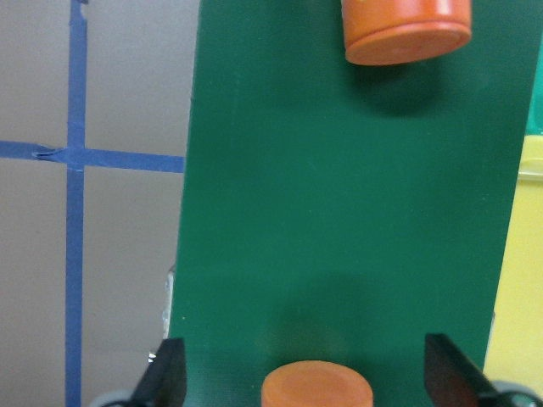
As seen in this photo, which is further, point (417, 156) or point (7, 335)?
point (7, 335)

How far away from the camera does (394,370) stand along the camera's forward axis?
0.19 meters

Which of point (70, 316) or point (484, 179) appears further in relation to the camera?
point (70, 316)

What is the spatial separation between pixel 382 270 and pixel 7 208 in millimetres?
222

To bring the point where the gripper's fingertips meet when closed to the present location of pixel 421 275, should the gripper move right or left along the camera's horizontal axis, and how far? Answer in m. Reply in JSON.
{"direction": "right", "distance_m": 0.057}

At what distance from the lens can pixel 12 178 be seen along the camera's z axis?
0.24 metres

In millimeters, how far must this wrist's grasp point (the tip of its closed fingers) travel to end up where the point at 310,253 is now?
41

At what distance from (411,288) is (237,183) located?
94mm

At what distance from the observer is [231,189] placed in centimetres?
17.3

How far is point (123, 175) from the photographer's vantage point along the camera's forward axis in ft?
0.78

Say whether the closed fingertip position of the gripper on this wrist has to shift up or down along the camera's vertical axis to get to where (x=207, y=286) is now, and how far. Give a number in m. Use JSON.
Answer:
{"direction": "up", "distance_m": 0.021}

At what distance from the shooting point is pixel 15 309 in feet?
0.81

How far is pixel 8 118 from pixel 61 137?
0.03 metres

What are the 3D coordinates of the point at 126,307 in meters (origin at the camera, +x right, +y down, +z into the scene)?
(-0.095, 0.068, 0.248)

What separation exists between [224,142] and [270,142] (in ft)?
0.07

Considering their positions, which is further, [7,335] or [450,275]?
[7,335]

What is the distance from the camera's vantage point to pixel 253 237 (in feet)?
0.58

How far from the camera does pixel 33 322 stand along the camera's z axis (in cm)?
24.7

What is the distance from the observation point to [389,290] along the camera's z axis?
183 mm

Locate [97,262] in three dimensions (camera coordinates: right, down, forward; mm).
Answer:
(-112, 38, 244)

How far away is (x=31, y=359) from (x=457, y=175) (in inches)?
10.79

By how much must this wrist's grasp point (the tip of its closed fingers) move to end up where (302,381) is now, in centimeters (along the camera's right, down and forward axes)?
(0.0, 1.6, 0.5)

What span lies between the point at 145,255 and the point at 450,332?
17.7 centimetres

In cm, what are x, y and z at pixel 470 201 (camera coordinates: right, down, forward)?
(8.9, 0.0, 17.9)

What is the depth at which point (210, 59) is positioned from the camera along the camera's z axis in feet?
0.55
